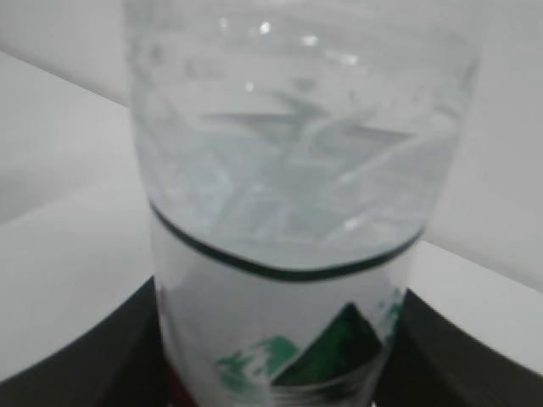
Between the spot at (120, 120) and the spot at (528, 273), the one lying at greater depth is the spot at (120, 120).
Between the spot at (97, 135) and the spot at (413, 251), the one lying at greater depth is the spot at (97, 135).
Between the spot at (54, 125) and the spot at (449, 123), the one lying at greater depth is the spot at (54, 125).
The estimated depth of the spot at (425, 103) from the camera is 35.5 cm.
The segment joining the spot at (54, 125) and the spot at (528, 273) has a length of 55.1 cm.
